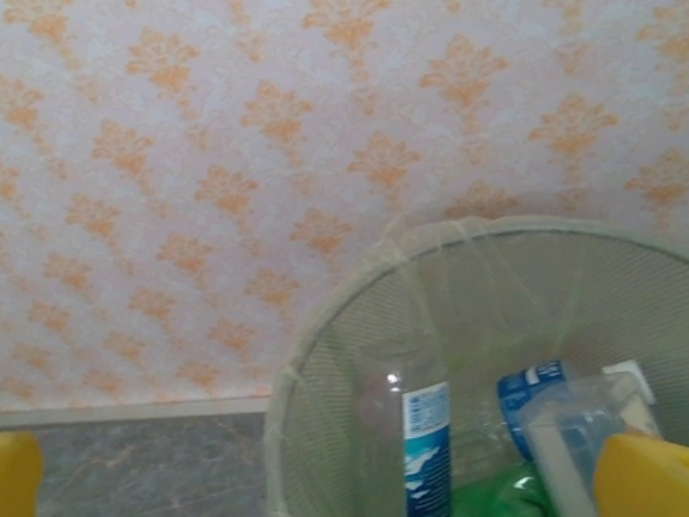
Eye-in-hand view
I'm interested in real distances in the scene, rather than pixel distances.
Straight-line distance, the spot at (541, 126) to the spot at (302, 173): 19.2 centimetres.
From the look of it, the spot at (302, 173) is 46.6 centimetres from the camera.
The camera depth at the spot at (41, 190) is 50.2 centimetres.
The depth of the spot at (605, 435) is 30.1 centimetres.
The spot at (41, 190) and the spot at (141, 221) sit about 9.6 centimetres from each other.
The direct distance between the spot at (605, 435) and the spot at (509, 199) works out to 22.0 centimetres.
